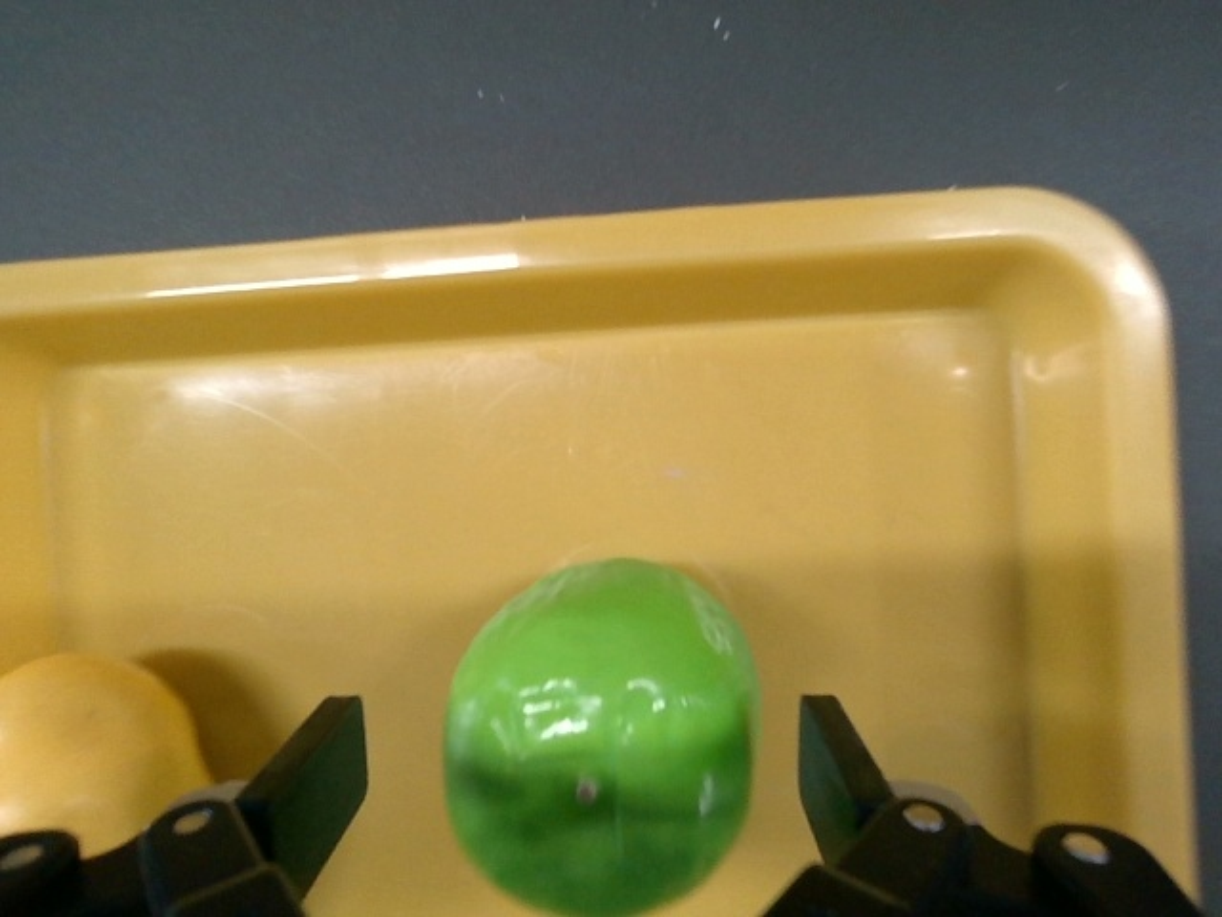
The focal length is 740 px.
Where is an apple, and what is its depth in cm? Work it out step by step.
Pixel: (602, 736)
Edges: (443, 738), (755, 738)
Size in pixels = 755 - 443 = 312 px
Actual size: about 6.3 cm
Distance from the camera = focal length * actual size / size in pixels = 740 * 6.3 / 312 = 14.9 cm
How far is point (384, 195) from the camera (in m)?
0.21
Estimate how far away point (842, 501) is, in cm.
20.3
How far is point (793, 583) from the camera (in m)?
0.20
